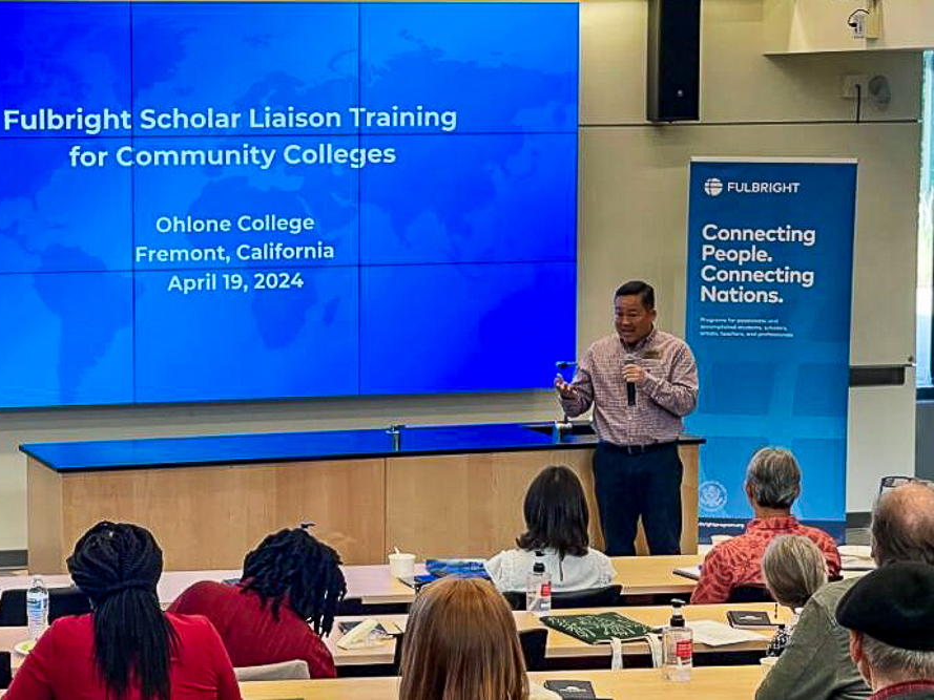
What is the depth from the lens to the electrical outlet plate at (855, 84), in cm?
1061.7
